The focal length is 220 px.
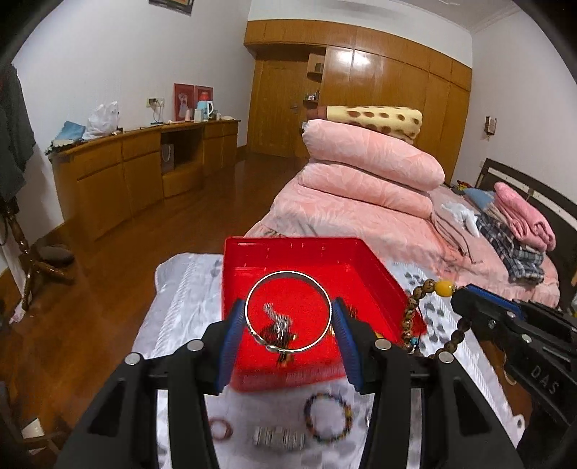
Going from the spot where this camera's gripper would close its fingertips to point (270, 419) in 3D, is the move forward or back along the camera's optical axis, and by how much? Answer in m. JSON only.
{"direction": "forward", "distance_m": 0.051}

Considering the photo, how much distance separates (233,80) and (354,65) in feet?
5.84

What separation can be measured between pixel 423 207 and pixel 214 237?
1169 millimetres

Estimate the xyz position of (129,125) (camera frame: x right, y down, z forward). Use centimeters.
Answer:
(-138.4, -105.0, 134.2)

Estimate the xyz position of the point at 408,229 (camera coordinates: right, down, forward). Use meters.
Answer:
(0.473, -0.062, 0.784)

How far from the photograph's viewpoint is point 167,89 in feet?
5.15

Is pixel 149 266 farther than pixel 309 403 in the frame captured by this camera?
Yes

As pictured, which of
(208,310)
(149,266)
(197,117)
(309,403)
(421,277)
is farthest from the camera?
(197,117)

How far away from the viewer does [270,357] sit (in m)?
0.25

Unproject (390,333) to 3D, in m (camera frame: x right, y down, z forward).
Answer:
(0.158, 0.137, 0.298)

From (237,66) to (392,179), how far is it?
3.17 meters

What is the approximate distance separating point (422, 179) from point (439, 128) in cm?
269.2

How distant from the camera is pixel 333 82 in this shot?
2.43m

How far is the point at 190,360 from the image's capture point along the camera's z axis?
6.5cm

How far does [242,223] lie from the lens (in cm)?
149.9

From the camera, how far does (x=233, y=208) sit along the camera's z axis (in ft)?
5.52

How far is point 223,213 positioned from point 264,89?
9.395 feet

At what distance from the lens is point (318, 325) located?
307mm

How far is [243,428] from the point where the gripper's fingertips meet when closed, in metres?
0.17

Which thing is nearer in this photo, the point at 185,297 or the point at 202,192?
the point at 185,297

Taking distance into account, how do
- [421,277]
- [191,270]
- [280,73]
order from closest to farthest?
1. [191,270]
2. [421,277]
3. [280,73]

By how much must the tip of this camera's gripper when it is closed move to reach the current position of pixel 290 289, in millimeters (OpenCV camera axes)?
(3, 39, 233)

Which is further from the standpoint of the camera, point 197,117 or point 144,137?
point 197,117

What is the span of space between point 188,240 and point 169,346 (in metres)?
1.13

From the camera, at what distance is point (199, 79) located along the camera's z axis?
1928 mm

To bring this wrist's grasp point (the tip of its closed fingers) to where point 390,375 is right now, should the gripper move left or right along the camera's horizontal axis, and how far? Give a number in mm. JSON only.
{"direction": "right", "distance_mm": 34}

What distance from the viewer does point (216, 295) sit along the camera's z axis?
32.6 centimetres
